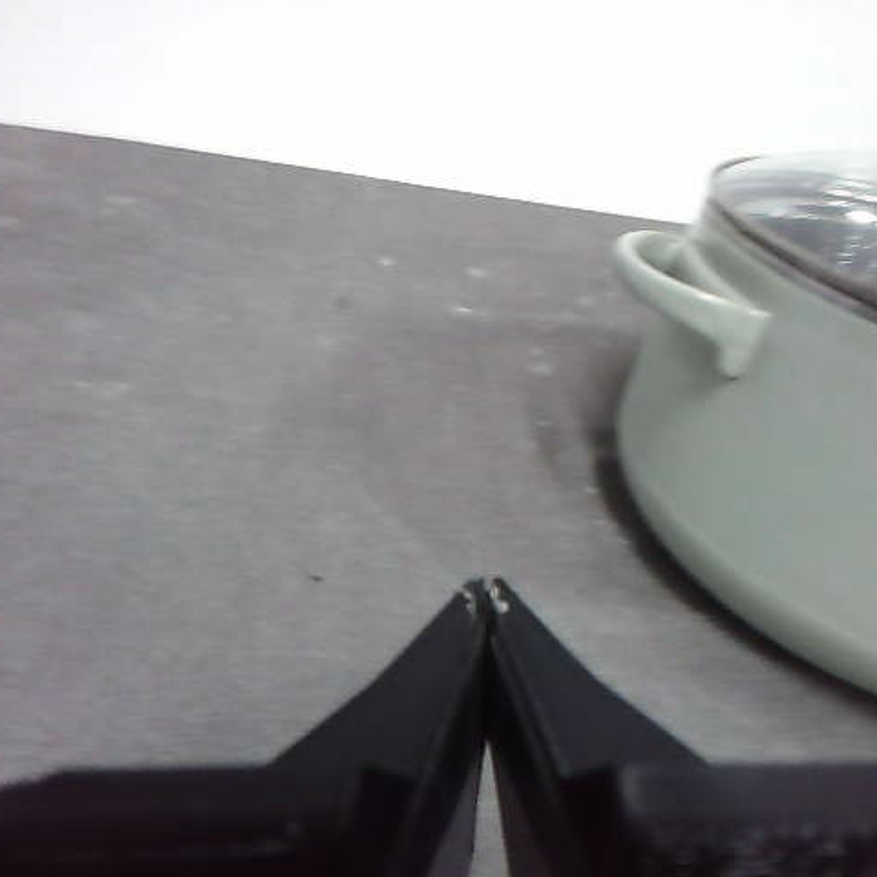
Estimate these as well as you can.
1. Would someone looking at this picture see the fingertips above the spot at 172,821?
Yes.
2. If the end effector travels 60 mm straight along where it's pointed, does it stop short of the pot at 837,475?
yes
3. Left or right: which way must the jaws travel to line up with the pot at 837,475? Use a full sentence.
To line up with the pot at 837,475, the gripper must shift right.
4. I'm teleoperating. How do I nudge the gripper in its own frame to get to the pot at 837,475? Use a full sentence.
In the tool frame, the offset from the fingertips to the pot at 837,475 is 112 mm right, 31 mm down and 127 mm forward.
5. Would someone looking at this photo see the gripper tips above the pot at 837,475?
No.
